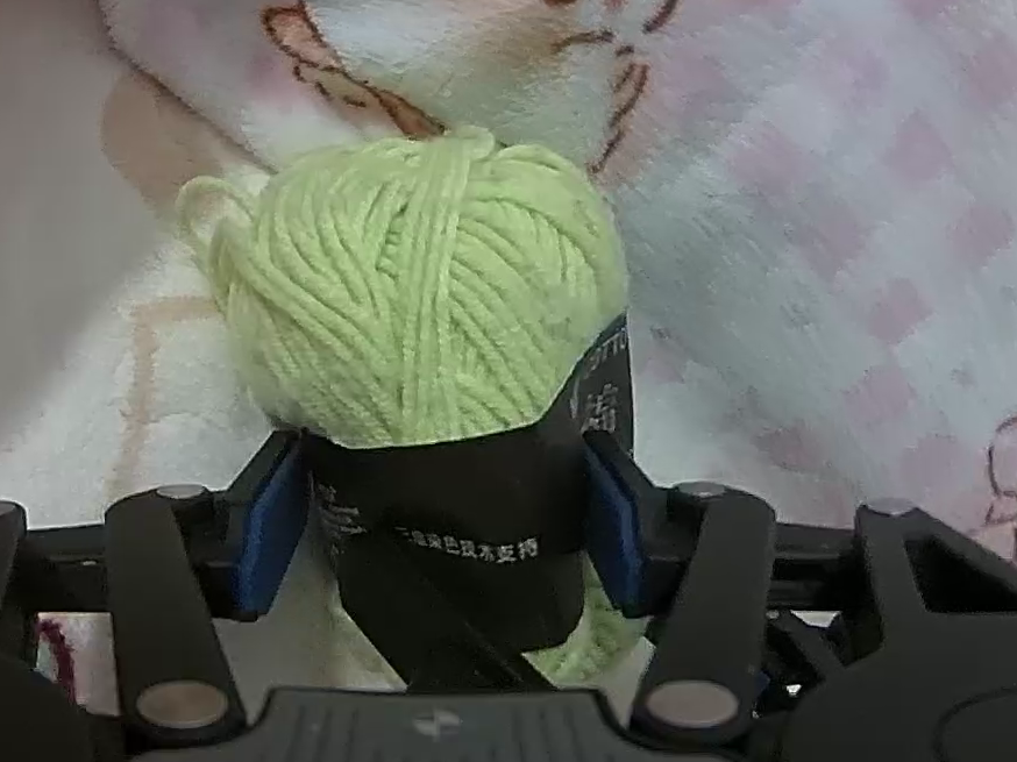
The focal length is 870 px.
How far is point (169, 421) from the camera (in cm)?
16.3
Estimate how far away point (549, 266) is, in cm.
12.9
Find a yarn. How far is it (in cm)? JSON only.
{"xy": [405, 291], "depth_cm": 12.6}
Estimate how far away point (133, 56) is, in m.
0.181
